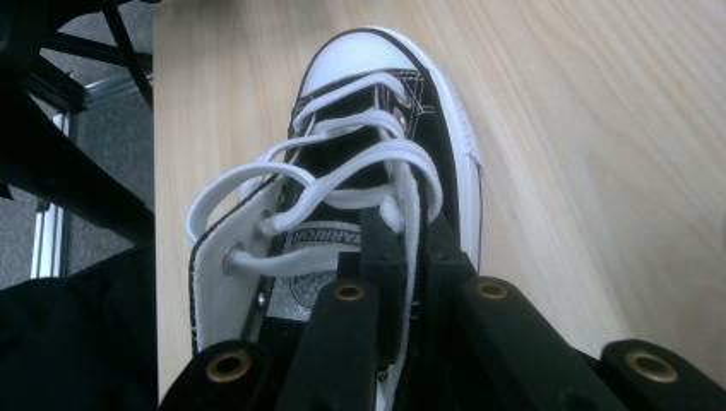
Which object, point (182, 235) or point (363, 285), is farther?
point (182, 235)

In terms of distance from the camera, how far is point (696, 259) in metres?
0.163

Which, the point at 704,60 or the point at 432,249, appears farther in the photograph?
the point at 704,60

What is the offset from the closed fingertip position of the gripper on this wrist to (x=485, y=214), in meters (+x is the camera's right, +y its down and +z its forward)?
(0.053, -0.002, 0.076)

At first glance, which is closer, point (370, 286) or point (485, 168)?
point (370, 286)

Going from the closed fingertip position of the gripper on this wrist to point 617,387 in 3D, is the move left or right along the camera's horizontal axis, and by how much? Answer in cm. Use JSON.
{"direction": "right", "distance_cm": 3.0}

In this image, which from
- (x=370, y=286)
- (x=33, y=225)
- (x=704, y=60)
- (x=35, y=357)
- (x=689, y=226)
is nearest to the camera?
(x=370, y=286)

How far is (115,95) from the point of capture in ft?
4.363

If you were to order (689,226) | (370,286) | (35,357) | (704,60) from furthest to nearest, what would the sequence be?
(35,357) → (704,60) → (689,226) → (370,286)

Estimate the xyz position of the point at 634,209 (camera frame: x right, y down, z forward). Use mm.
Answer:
(129, 2, 175)

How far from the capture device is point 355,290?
0.245 feet

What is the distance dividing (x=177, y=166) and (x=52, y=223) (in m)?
1.317

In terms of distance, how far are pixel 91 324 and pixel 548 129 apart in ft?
1.132

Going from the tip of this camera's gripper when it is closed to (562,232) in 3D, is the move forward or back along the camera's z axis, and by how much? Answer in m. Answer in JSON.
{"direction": "forward", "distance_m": 0.066}

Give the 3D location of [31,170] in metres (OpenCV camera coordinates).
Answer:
(-0.296, -0.031, 0.331)

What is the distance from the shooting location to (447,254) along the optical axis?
8.2 centimetres

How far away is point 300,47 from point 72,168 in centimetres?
26.7

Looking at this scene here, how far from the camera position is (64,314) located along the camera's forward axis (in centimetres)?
28.6

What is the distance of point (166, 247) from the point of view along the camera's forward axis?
0.217m

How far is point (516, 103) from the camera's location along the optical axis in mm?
210

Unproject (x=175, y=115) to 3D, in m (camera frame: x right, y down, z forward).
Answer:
(-0.127, -0.061, 0.252)

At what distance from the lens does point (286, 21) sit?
10.32 inches

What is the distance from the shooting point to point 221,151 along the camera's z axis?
0.234 m

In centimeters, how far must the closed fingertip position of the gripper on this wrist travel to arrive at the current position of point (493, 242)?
9.1

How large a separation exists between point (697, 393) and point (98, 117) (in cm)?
163.4

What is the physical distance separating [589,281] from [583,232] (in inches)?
0.93
